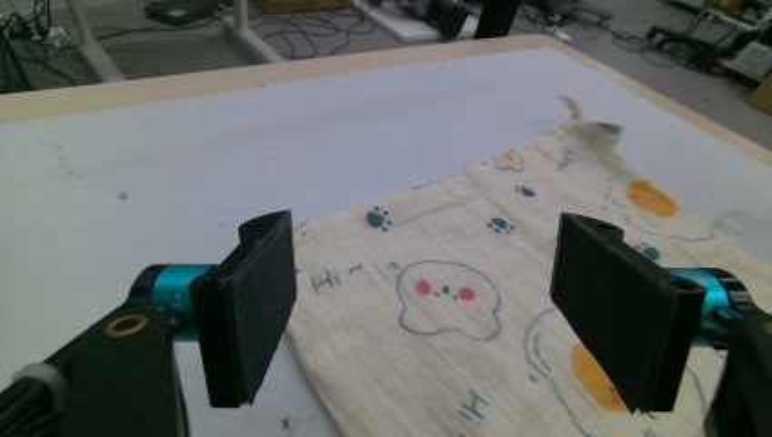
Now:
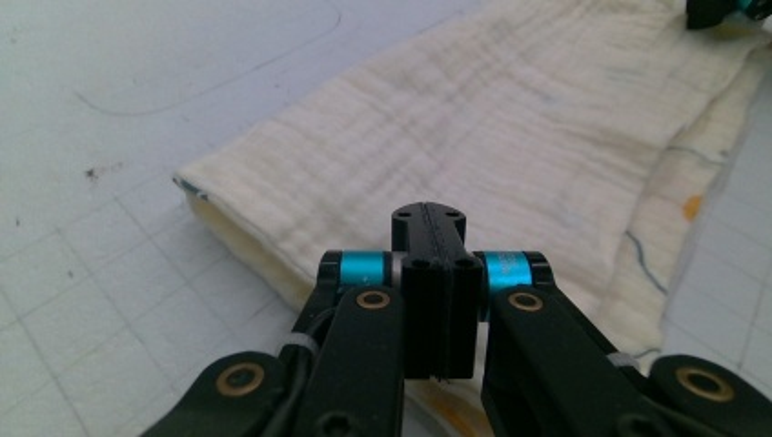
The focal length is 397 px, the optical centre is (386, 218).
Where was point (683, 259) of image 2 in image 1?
out of view
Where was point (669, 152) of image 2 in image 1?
out of view
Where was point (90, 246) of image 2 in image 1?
out of view
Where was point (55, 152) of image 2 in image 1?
hidden
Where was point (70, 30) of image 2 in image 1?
hidden
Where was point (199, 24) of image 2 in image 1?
[375, 227]
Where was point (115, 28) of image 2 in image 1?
[303, 219]
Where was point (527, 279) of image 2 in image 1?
on the gripper
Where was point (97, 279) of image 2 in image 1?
out of view
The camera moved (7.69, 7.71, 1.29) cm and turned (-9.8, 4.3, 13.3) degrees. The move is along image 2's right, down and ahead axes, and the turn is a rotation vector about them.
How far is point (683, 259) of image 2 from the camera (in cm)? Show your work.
In image 1: out of view, so can't triangulate
Estimated depth: about 14.7 cm
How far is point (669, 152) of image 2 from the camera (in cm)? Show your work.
In image 1: out of view, so can't triangulate
Estimated depth: about 18.3 cm
